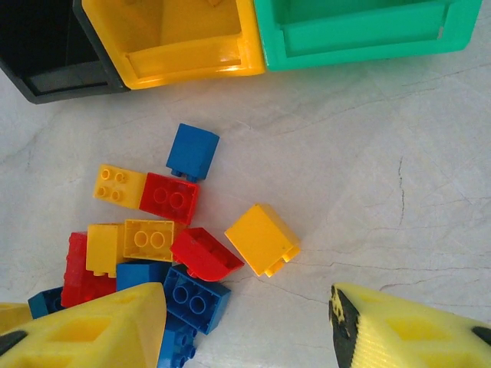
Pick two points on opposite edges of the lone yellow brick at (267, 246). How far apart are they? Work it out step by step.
Actual size ≈ 4.5 cm
Endpoints: (242, 215), (283, 264)
Apparent size = √((283 − 242)² + (264 − 215)²) = 64 px
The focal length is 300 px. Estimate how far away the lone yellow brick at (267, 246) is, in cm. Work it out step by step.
Distance from the camera = focal length × actual size / apparent size = 300 × 4.5 / 64 = 21.1 cm
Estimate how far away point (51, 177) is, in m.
0.317
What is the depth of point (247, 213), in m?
0.207
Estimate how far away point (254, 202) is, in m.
0.238
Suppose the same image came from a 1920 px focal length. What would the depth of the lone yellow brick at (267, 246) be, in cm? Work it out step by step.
Distance from the camera = focal length × actual size / apparent size = 1920 × 4.5 / 64 = 135.0 cm
